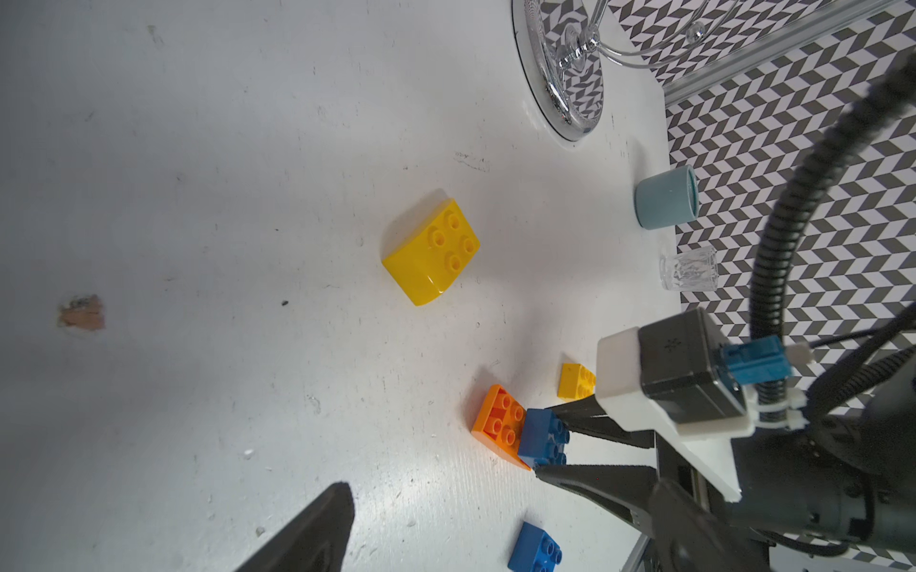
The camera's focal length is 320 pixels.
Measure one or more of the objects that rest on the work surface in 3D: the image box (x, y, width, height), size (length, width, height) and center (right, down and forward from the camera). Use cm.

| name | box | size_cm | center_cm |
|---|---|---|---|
| yellow toy block | [383, 199, 97, 107] | [5.3, 3.4, 2.2] | [-1.5, -1.8, 19.7] |

